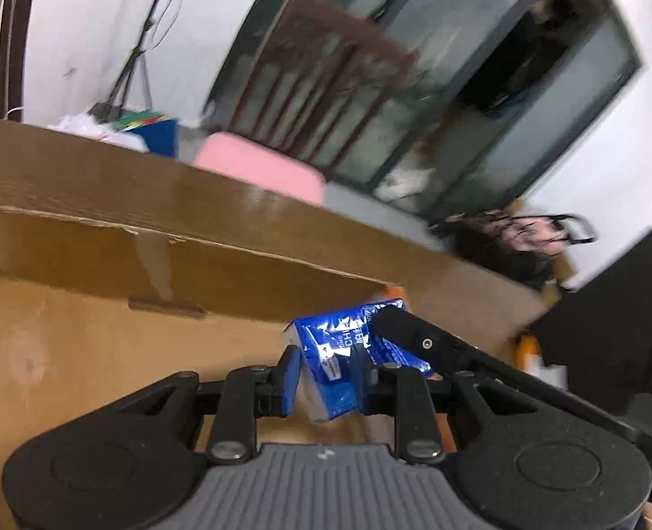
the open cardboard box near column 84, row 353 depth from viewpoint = 16.5 cm.
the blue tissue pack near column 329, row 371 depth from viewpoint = 15.6 cm.
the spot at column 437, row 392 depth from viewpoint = 9.3 cm.
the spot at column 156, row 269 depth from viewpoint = 19.5 cm.
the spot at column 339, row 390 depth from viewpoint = 15.3 cm.
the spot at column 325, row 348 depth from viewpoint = 16.1 cm.
